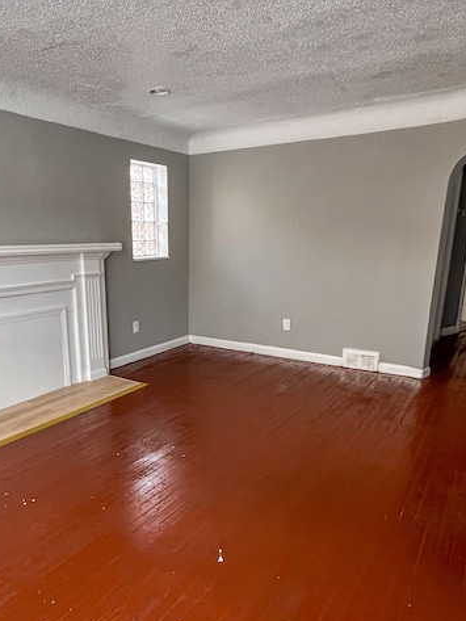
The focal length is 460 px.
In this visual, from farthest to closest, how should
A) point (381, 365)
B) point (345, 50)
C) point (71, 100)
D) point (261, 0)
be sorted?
point (381, 365)
point (71, 100)
point (345, 50)
point (261, 0)

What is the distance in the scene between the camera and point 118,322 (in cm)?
470

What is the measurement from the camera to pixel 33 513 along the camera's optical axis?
216cm

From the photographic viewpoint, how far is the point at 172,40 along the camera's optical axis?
9.20ft

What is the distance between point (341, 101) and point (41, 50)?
100 inches

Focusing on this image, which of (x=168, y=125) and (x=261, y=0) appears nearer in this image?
(x=261, y=0)

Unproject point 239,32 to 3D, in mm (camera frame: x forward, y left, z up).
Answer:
(2755, -7, 1512)

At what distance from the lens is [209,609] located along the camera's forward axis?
1658 millimetres

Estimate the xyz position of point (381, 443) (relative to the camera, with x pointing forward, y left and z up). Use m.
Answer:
(3.20, -0.98, -0.92)

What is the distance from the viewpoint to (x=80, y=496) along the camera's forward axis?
2345 millimetres

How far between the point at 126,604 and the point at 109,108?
3.98 m

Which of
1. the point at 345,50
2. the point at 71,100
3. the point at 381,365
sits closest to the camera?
the point at 345,50

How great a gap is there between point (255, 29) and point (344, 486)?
2573 millimetres

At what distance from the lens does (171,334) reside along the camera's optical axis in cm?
554

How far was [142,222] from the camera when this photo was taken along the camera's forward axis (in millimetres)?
5078

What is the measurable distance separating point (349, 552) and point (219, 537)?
585mm

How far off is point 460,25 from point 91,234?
9.89 feet

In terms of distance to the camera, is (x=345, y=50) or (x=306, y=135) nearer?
(x=345, y=50)

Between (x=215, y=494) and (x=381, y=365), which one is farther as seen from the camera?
(x=381, y=365)

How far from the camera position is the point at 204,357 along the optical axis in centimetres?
523

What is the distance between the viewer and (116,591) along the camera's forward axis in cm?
171

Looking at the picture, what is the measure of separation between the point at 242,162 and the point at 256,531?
4120mm

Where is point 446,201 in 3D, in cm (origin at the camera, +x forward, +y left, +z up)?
(444, -182, 91)
